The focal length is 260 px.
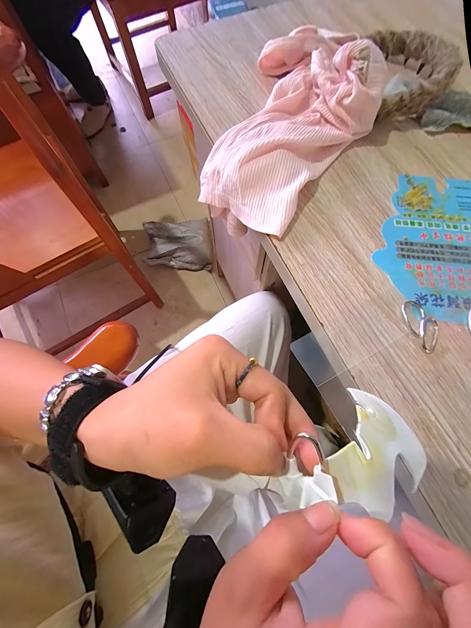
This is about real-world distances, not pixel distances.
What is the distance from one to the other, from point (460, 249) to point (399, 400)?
0.17 m

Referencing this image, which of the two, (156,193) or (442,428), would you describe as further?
(156,193)

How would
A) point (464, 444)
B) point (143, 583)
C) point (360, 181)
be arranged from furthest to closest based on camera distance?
point (360, 181)
point (143, 583)
point (464, 444)

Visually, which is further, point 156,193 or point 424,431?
point 156,193

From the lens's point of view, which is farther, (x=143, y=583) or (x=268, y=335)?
(x=268, y=335)

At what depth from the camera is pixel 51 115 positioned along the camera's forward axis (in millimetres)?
906

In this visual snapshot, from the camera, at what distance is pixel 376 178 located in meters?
0.30

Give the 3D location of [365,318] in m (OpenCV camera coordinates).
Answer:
(0.122, 0.004, 0.243)

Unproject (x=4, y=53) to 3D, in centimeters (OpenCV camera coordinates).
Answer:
(-30.6, -34.5, 34.3)

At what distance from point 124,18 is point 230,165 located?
1535 mm

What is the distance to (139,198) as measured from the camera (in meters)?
1.31

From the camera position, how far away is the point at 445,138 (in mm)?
317

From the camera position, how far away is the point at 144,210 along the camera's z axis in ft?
4.11

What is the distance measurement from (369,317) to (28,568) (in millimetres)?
310

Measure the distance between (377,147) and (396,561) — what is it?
37.7 centimetres

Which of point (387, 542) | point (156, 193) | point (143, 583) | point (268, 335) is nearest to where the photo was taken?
point (387, 542)

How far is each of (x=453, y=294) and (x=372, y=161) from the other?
0.18m

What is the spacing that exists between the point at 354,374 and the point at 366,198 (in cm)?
19.4

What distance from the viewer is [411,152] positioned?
30.9 centimetres

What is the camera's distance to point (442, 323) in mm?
240

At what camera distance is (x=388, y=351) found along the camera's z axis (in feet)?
0.76

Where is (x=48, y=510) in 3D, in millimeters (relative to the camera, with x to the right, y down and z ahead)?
(-146, 154, 203)

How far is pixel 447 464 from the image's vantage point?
0.674ft
